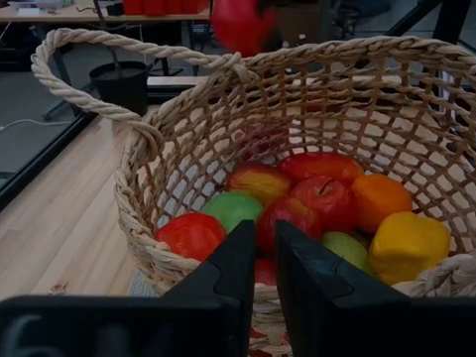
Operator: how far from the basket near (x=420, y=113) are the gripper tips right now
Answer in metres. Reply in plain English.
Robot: The gap is 0.271 m.
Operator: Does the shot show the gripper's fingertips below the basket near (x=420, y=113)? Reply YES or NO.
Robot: YES.
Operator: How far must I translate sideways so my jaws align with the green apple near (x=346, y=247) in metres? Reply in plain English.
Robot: Roughly 0.088 m right for the green apple near (x=346, y=247).
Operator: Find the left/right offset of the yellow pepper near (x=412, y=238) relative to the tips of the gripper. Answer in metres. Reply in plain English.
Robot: It comes to 0.149 m right.
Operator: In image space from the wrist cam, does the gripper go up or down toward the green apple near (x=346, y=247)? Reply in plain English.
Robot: In the picture, down.
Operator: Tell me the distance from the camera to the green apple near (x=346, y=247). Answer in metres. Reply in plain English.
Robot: About 0.297 m.
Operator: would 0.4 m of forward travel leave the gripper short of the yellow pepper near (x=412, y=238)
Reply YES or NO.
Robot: NO
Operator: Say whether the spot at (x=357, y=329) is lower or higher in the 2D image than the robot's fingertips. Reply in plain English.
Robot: In the 2D image, the spot at (x=357, y=329) appears lower than the robot's fingertips.
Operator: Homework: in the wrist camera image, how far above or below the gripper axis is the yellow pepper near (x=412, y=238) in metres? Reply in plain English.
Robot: Around 0.094 m down, I think.
